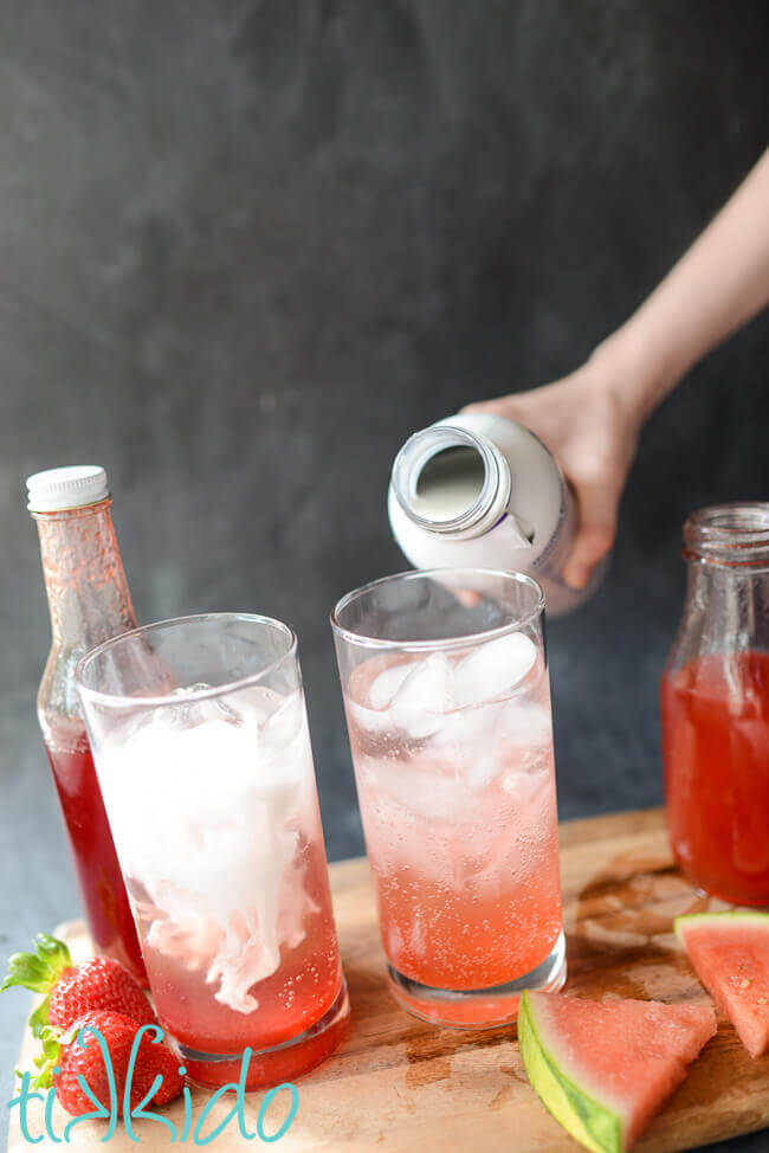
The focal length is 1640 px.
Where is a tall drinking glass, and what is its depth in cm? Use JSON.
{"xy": [219, 841], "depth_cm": 53.0}
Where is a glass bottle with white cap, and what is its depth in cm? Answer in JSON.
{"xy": [59, 707], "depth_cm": 59.5}
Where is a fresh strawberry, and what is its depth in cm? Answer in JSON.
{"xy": [94, 1067], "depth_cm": 54.4}
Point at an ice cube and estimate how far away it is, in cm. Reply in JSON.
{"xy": [424, 697], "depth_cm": 54.4}
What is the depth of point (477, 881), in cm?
55.6
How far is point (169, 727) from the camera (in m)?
0.533
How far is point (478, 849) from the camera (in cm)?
55.3
